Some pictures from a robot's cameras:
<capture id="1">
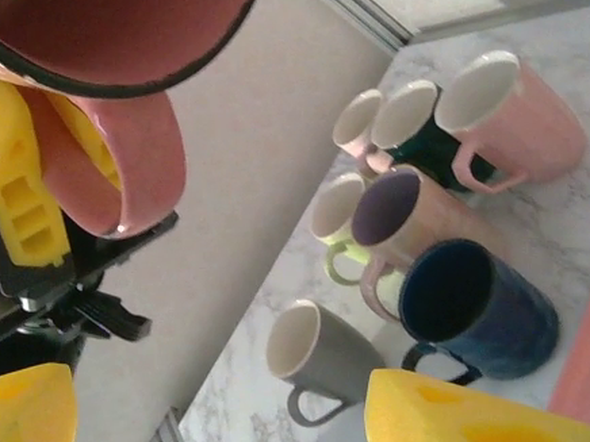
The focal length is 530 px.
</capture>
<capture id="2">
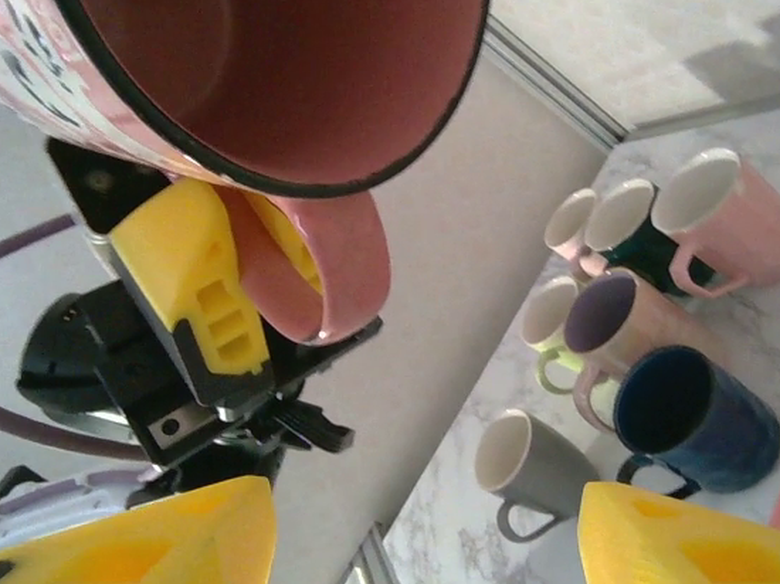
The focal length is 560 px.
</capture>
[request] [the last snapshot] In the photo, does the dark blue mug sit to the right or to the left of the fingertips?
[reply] right
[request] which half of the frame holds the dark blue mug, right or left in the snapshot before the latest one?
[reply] right
